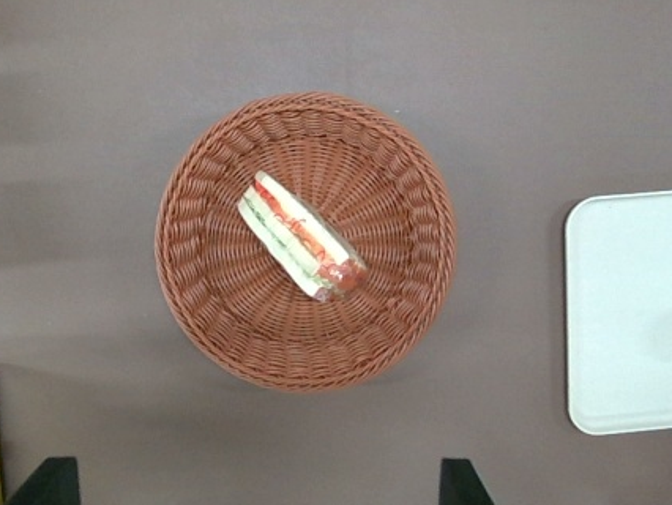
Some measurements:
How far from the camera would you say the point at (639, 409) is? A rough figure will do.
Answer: Looks like 66 cm.
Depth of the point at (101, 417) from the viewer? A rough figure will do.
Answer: It's roughly 63 cm from the lens.
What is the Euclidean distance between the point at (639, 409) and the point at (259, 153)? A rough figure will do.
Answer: Somewhere around 48 cm.
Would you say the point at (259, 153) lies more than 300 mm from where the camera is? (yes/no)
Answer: yes
